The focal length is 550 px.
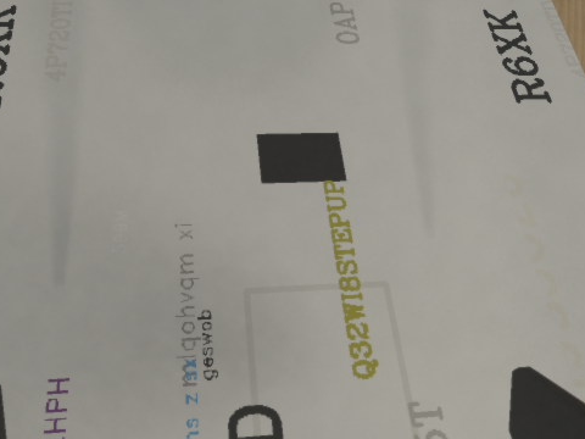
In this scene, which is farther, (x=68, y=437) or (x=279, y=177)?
(x=279, y=177)

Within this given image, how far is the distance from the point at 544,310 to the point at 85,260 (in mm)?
116

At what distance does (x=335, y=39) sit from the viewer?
179mm

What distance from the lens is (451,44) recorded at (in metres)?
0.184

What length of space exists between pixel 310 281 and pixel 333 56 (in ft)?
0.250

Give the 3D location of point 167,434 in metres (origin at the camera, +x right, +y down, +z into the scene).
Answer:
(-0.027, 0.046, 0.118)

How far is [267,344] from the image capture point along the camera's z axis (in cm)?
13.0

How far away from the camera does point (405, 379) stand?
131mm

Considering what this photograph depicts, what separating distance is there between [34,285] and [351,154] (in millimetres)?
91

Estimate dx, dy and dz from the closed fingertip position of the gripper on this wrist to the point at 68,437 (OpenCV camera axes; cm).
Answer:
(-4.2, 1.3, 1.9)

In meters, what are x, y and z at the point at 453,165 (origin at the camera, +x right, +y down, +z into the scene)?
(0.046, -0.016, 0.162)

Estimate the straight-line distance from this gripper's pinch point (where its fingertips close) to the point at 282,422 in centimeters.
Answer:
3.0

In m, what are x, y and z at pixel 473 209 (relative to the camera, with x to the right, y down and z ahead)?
(0.050, -0.003, 0.156)

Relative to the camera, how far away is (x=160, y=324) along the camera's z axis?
0.129 metres

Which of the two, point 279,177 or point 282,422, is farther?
point 279,177

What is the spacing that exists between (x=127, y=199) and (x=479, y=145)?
0.103 meters

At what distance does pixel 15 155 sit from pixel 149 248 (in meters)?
0.046

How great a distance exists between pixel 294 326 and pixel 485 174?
2.87 inches

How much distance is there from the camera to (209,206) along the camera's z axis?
0.475 feet

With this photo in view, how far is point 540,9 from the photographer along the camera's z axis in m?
0.198

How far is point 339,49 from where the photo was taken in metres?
0.177

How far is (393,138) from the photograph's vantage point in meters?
0.163
